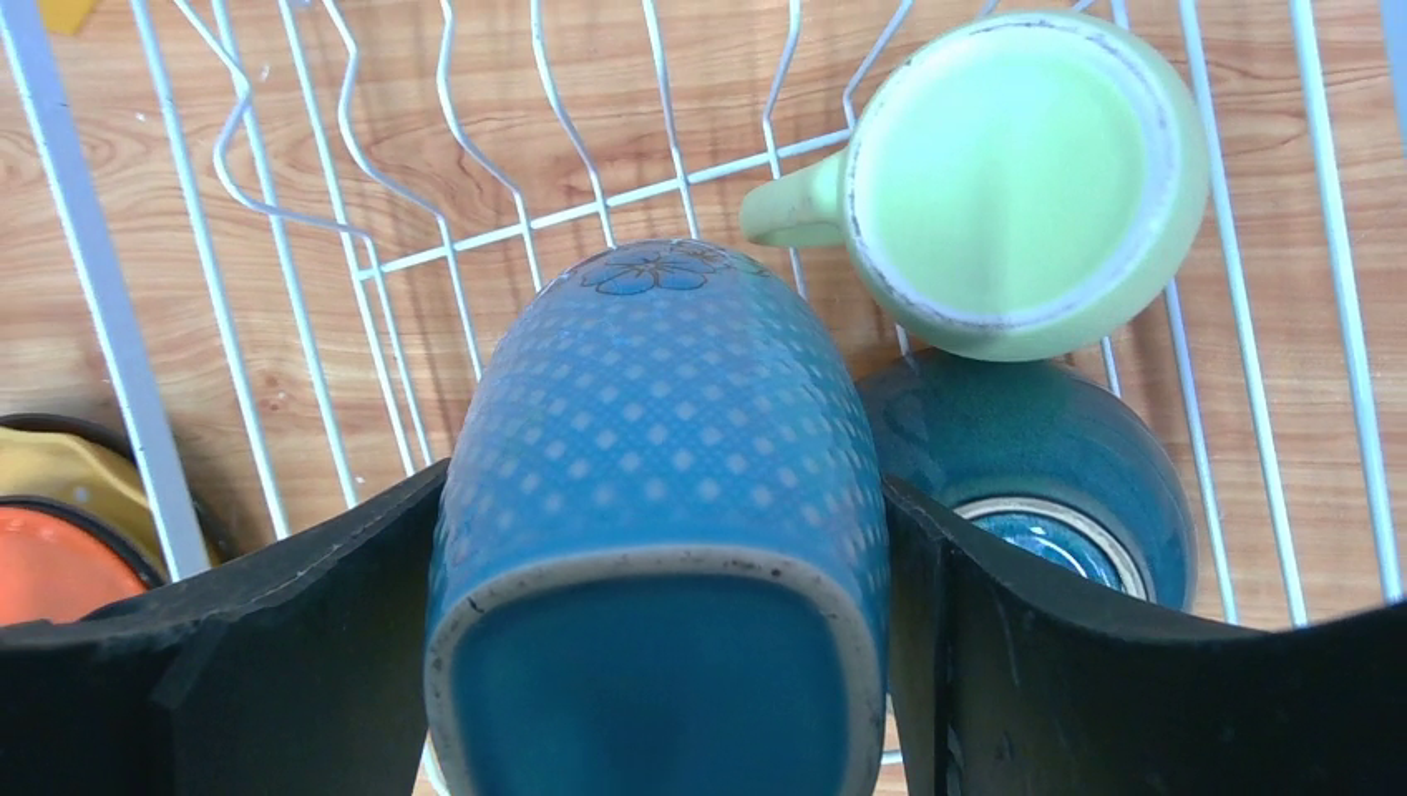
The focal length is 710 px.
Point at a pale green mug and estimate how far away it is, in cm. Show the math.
Pixel: (1009, 198)
Edge pixels: (893, 73), (1110, 330)
Apparent span = sqrt((1110 - 893)^2 + (330 - 73)^2) = 336 px
Real span ≈ 6.3 cm
Depth = focal length * real span / apparent span = 710 * 6.3 / 336 = 13.3 cm
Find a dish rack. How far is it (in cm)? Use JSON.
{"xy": [1253, 397], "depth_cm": 23.1}
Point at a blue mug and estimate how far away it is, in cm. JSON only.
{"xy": [657, 655], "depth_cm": 8.6}
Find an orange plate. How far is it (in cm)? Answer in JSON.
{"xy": [65, 576], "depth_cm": 28.6}
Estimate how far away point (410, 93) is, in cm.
28.4
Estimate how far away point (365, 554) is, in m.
0.099
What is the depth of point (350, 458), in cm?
30.6
